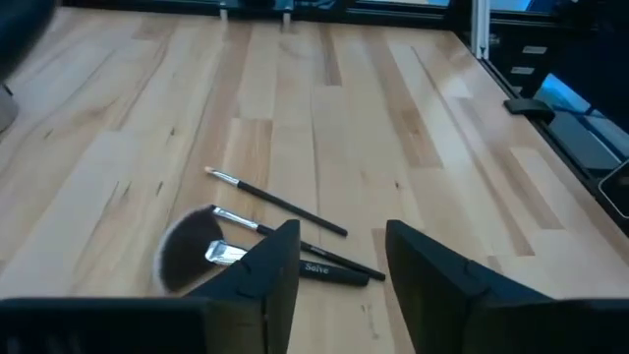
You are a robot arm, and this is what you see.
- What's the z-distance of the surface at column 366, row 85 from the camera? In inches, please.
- Its depth is about 16.8in.
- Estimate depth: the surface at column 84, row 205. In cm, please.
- Looks like 25.8cm.
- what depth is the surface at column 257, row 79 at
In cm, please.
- Maybe 41.5cm.
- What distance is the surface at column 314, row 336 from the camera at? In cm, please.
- Depth: 20.2cm.
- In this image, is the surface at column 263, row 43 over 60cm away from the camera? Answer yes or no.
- No
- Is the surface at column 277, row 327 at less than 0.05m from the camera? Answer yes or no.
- No
